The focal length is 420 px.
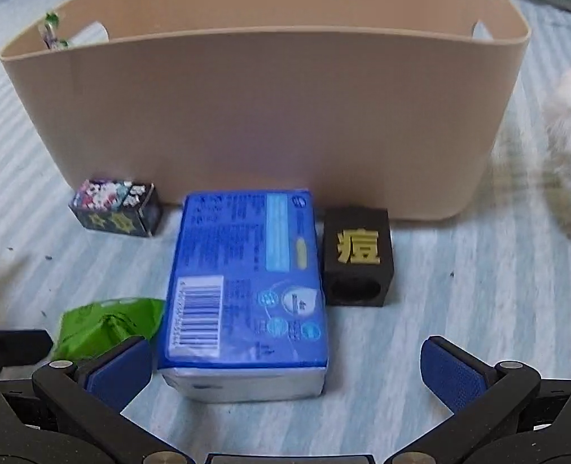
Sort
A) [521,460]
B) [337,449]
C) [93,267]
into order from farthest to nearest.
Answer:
1. [93,267]
2. [337,449]
3. [521,460]

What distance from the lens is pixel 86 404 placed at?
71 mm

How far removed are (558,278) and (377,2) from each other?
252mm

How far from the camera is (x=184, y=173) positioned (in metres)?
0.224

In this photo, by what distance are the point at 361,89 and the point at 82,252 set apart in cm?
18.4

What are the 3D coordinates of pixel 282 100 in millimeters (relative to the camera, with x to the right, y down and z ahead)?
(-1, -57, 177)

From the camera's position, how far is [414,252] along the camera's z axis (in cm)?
22.4

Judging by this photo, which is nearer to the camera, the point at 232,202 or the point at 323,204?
the point at 232,202

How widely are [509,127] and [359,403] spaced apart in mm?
243

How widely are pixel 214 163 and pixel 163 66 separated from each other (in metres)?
0.061

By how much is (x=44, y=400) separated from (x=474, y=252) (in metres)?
0.215

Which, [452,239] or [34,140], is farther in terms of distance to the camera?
[34,140]

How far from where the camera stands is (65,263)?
9.05 inches

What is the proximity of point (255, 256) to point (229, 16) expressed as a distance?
0.841ft

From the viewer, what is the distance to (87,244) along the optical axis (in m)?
0.239

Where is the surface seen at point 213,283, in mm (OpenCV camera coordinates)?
(-30, 21, 172)

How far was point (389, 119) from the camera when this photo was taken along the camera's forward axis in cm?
17.8

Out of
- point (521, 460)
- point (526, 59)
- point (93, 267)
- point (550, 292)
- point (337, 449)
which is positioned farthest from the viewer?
point (526, 59)

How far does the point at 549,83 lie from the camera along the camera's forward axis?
34.7 centimetres

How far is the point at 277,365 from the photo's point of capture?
0.152 m

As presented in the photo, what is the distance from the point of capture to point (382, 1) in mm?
304

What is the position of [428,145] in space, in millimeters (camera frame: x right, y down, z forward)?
(67, -40, 187)
